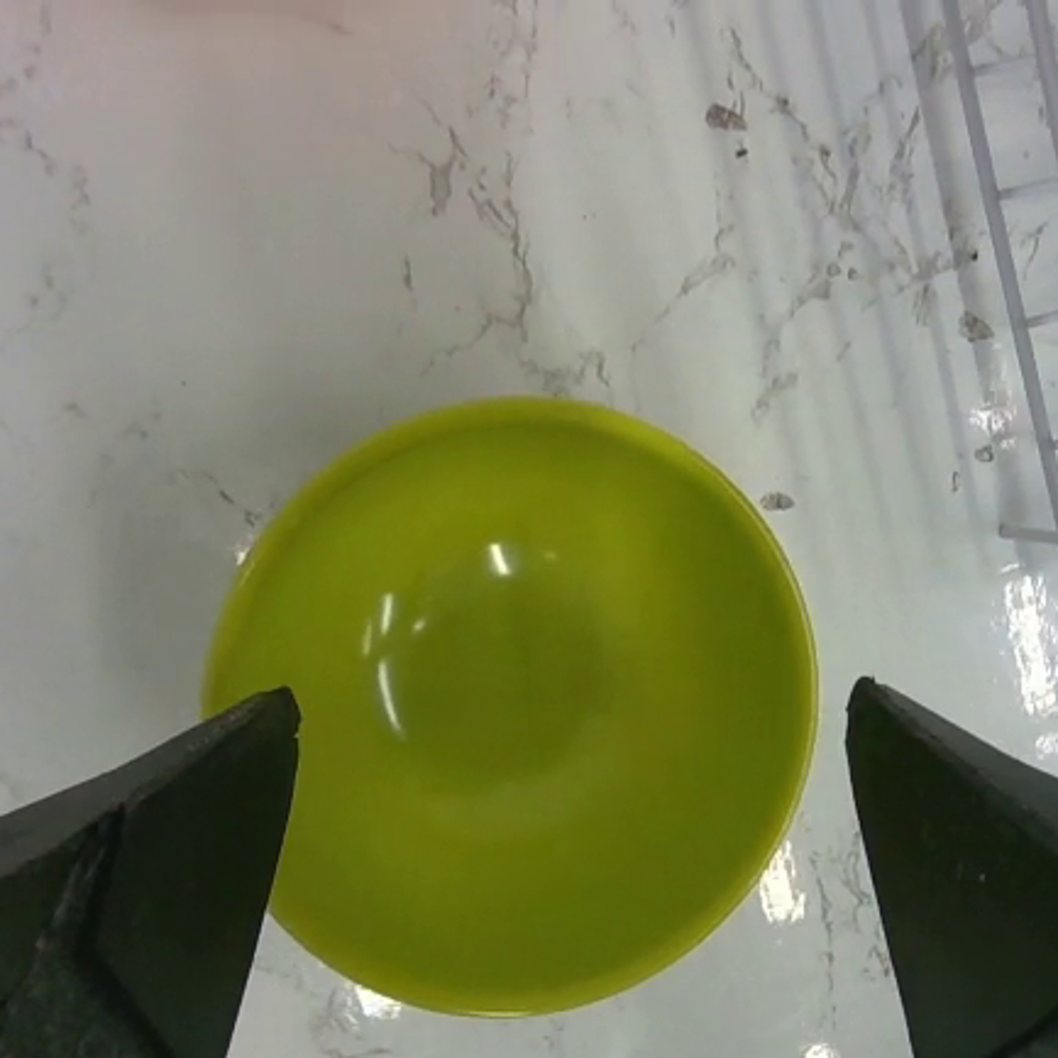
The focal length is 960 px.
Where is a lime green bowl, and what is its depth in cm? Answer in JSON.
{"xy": [526, 612], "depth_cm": 21.5}
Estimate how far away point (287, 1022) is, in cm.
22.2
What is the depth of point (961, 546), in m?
0.257
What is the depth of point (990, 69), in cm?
24.9
